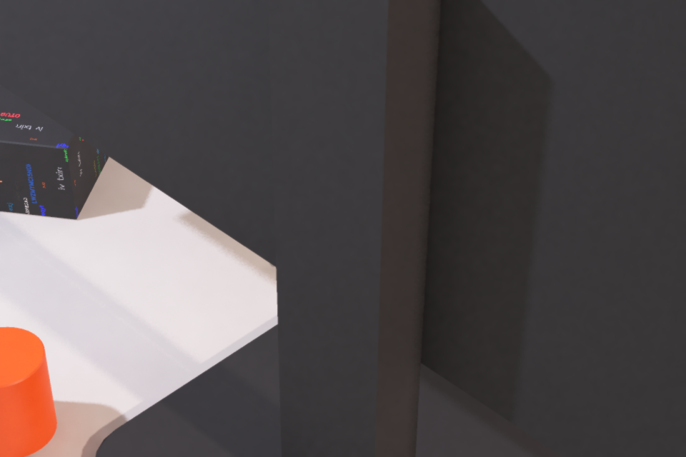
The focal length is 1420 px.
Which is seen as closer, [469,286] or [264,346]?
[469,286]

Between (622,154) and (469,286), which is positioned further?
(469,286)

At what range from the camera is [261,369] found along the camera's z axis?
0.689 metres

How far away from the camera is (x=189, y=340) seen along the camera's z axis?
0.720 m

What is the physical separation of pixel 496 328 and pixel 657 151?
116 mm

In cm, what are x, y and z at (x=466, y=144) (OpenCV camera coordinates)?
(4.2, -2.8, 47.9)

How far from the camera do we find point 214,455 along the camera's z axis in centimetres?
64.4

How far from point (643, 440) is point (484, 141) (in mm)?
116

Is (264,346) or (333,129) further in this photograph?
(264,346)

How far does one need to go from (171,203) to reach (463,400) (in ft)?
0.750

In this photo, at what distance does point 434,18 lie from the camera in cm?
45.7

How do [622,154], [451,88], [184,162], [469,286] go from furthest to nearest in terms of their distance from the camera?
[184,162]
[469,286]
[451,88]
[622,154]

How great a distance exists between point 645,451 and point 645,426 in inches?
0.43

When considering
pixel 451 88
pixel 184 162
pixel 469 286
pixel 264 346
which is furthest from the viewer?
pixel 264 346

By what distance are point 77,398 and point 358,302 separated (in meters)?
0.221

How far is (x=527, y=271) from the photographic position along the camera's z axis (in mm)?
486

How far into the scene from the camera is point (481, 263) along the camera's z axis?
502 millimetres

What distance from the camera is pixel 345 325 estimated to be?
1.751ft

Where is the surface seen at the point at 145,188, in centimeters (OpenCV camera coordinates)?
(-11.5, -2.3, 82.1)

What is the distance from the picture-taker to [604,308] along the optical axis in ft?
1.529

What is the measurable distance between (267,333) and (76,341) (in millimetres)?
98

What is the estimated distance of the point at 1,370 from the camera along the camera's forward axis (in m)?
0.634

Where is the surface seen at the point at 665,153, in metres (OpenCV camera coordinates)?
(0.095, -0.022, 0.417)
